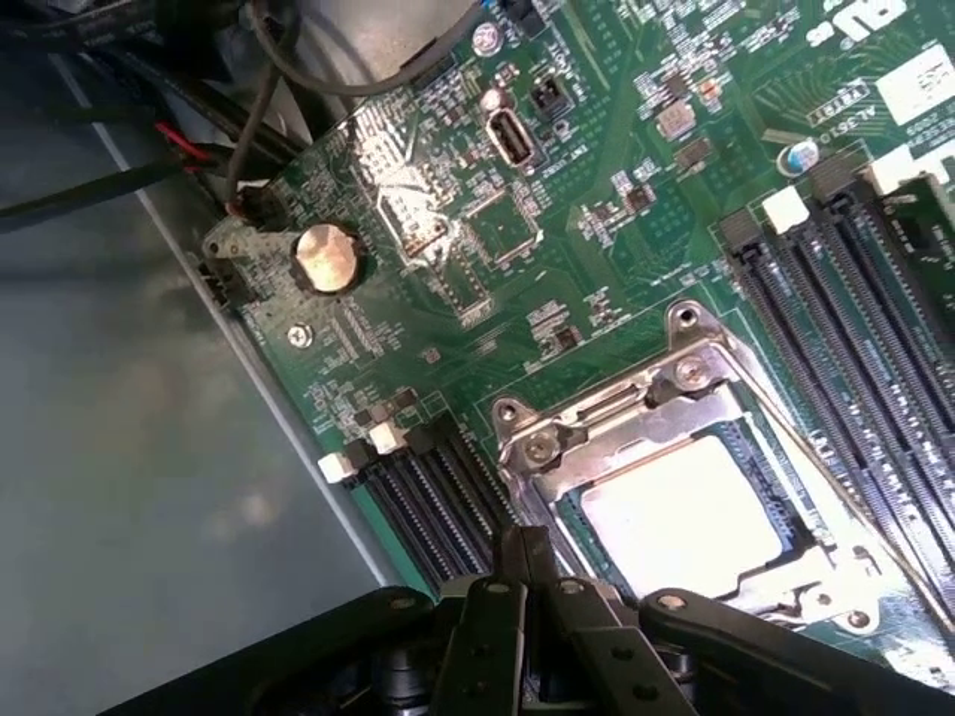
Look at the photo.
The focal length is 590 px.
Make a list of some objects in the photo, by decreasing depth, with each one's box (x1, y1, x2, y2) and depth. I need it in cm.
green motherboard: [204, 0, 955, 688]; 16.0 cm
black cable: [225, 13, 300, 206]; 14.9 cm
black RAM slot: [733, 242, 945, 597]; 14.8 cm
black RAM slot: [779, 224, 955, 598]; 14.4 cm
black RAM slot: [822, 195, 955, 446]; 13.6 cm
black cable: [0, 160, 184, 234]; 12.8 cm
black cable: [0, 0, 160, 52]; 12.5 cm

